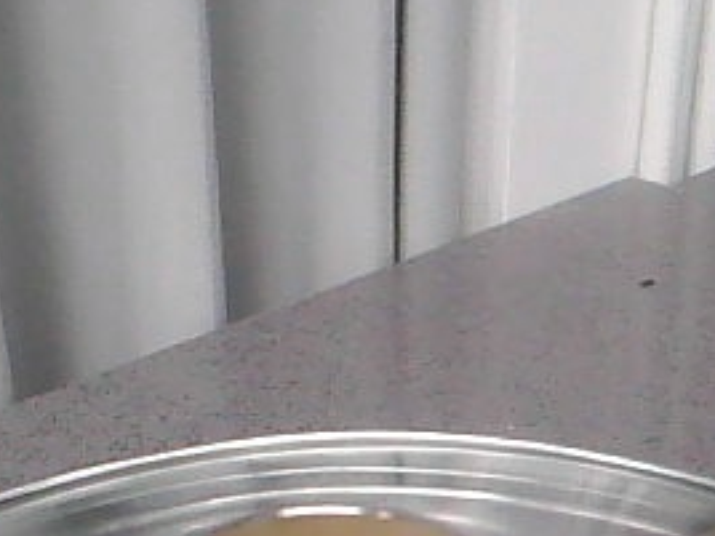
* **sensor-to-surface at (x=148, y=281) distance:** 611 millimetres
* **farther of the surface at (x=172, y=244) and the surface at (x=460, y=508):** the surface at (x=172, y=244)
* **viewer distance to the surface at (x=201, y=401):** 541 millimetres
* **straight-line distance the surface at (x=172, y=244) to the surface at (x=460, y=508):** 381 millimetres
